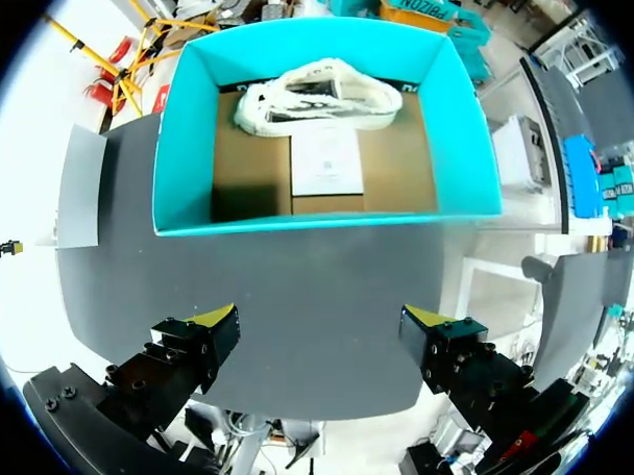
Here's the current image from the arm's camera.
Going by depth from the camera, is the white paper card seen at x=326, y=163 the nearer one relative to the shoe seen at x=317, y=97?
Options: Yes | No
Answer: No
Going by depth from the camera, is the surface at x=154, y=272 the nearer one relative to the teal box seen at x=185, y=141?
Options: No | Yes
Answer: No
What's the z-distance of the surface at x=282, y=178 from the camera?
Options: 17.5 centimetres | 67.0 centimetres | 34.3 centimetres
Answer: 34.3 centimetres
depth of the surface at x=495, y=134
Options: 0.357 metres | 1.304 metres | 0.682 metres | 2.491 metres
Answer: 0.357 metres
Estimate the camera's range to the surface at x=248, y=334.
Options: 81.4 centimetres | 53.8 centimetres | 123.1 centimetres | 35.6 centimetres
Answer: 35.6 centimetres
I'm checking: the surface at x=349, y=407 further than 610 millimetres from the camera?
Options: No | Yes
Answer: No
